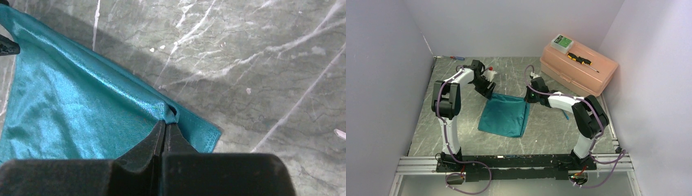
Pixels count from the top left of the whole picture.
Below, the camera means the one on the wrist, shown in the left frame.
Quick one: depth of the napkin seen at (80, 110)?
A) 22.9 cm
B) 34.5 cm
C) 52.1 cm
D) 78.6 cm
A)
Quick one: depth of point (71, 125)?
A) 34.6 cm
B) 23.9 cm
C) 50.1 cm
B)
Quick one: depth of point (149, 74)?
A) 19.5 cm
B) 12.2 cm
A)
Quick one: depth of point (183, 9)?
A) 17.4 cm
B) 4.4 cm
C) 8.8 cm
A)
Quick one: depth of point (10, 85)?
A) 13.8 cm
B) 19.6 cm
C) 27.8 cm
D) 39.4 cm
C)
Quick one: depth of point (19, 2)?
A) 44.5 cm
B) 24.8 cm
B)
